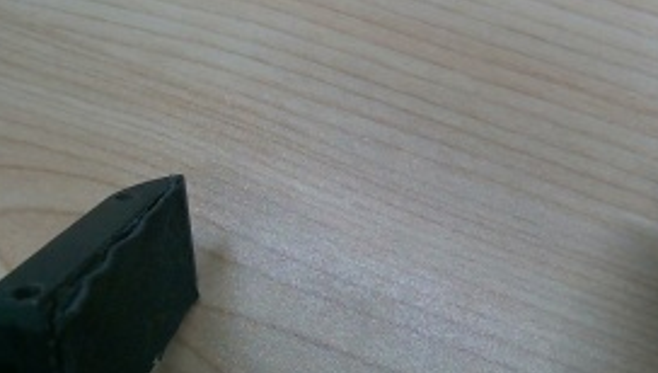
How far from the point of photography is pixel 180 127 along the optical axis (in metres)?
0.118

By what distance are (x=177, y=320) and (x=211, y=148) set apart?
3.8 cm

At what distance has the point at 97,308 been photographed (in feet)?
0.213

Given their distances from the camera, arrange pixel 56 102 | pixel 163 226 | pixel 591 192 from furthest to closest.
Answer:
pixel 56 102, pixel 591 192, pixel 163 226

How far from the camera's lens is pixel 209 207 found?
4.28 inches

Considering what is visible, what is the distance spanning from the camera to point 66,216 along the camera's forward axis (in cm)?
11.1

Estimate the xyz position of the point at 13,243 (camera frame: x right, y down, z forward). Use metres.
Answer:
(-0.061, 0.011, 0.109)

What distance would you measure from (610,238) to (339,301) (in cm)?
5.3

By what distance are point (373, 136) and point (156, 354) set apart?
0.059 meters

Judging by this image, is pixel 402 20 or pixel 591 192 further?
pixel 402 20

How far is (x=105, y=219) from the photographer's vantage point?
0.074 metres

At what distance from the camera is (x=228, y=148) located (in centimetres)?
11.4

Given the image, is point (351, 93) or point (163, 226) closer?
point (163, 226)

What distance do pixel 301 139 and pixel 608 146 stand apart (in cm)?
6.5

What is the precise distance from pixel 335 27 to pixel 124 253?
78 millimetres

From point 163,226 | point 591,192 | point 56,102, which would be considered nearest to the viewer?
point 163,226

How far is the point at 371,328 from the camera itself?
0.312ft

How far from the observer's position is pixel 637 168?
0.336 feet

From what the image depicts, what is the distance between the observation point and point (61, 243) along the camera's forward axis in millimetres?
69

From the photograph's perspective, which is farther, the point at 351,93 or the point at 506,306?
the point at 351,93

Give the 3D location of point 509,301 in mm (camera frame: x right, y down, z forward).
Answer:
(33, 21, 94)

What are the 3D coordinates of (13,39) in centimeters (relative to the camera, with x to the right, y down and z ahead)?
(-7.5, -3.5, 13.3)
